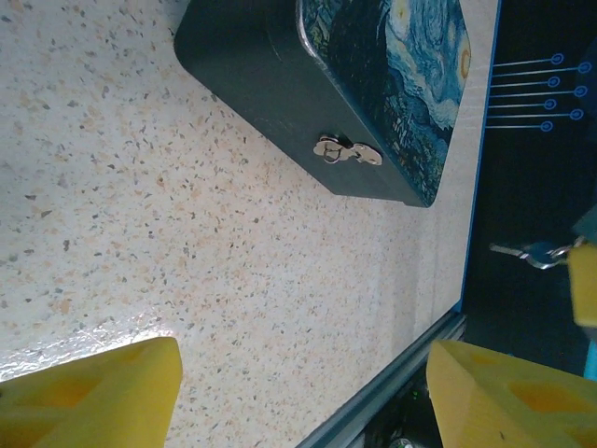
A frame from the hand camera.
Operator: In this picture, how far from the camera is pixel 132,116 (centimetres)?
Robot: 15.3 cm
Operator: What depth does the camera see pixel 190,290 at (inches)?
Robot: 7.5 in
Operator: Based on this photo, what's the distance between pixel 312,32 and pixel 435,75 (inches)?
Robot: 4.8 in
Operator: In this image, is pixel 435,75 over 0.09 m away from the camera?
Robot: yes
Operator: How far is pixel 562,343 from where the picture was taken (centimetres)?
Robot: 62.9 cm
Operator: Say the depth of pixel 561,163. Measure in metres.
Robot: 0.613 m
